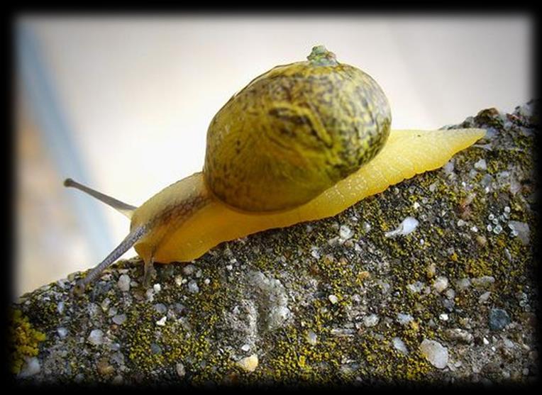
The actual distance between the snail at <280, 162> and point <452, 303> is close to 2.3cm.
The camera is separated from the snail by 9.9cm.
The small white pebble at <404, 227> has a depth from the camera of 10.6cm.
